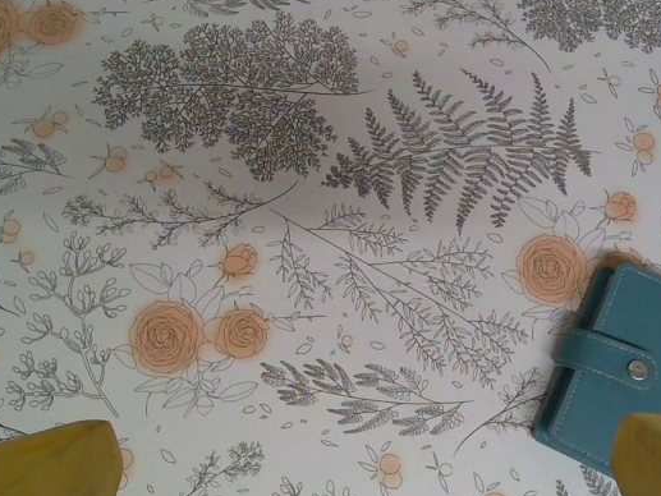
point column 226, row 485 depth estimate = 25.7 cm
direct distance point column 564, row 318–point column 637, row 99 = 14.4 cm
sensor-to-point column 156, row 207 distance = 28.7 cm
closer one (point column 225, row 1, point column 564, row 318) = point column 564, row 318
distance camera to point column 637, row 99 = 29.4 cm
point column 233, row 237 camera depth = 28.2 cm
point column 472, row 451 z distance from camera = 25.7 cm
